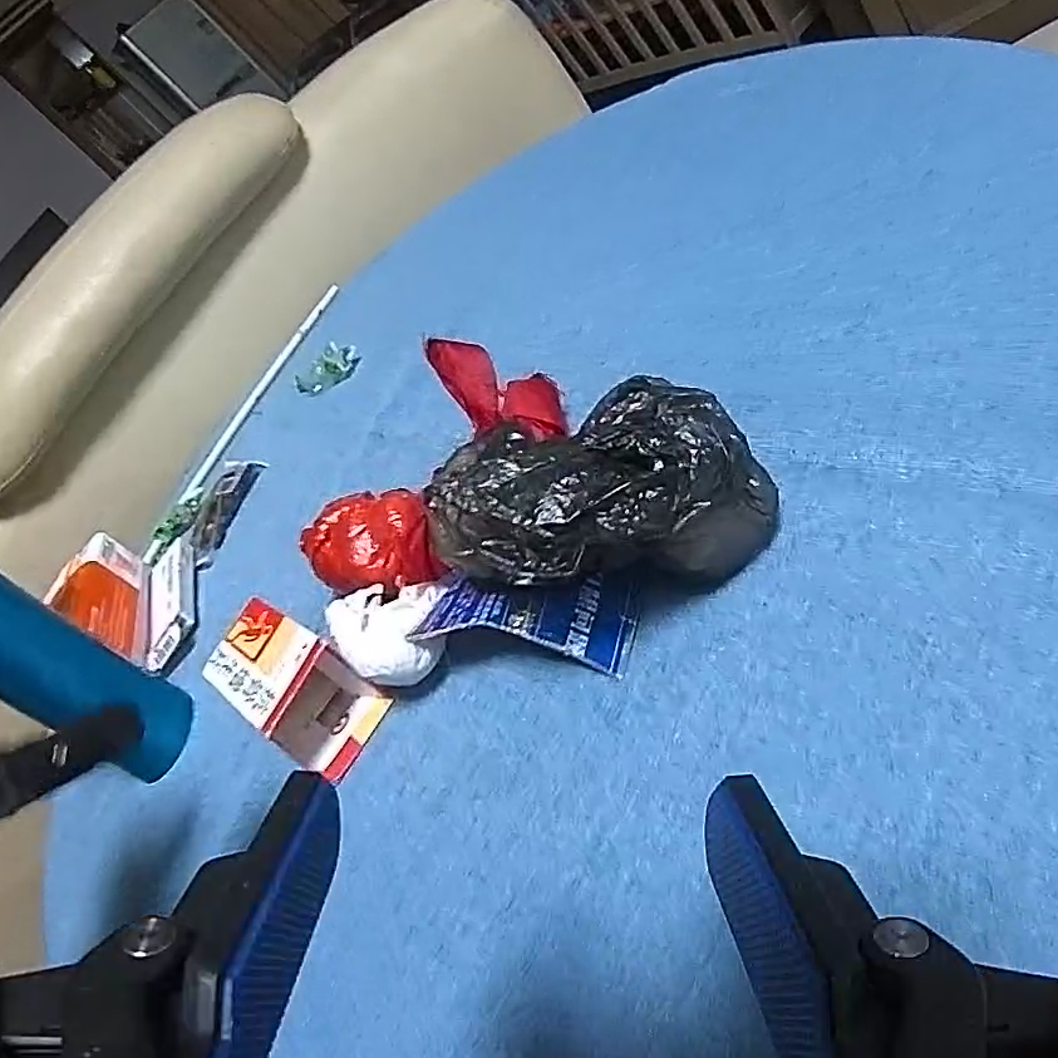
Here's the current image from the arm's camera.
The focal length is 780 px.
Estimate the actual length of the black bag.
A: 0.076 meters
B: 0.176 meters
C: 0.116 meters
C
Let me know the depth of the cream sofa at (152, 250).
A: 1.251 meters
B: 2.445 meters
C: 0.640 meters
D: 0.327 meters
C
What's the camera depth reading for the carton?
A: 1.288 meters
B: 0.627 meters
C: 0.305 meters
C
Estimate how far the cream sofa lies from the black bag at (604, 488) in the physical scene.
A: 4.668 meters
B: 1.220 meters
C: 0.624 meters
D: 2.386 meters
C
